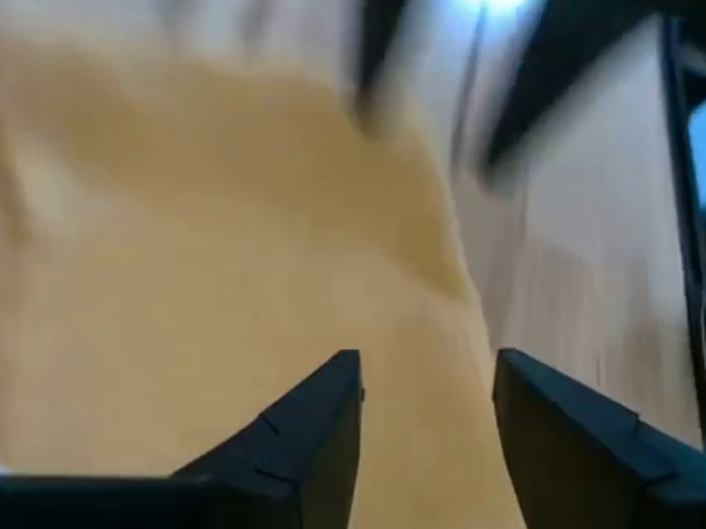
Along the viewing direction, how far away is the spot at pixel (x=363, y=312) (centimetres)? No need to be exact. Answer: 22 centimetres.
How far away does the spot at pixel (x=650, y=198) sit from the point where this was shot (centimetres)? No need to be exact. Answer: It's about 30 centimetres away.
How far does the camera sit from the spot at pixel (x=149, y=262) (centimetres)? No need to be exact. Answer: 20 centimetres from the camera.
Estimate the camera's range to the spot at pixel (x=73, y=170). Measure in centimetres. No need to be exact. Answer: Around 21 centimetres.
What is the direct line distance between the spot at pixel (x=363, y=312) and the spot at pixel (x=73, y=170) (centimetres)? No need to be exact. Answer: About 13 centimetres.
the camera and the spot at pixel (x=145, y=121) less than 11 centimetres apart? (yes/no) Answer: no
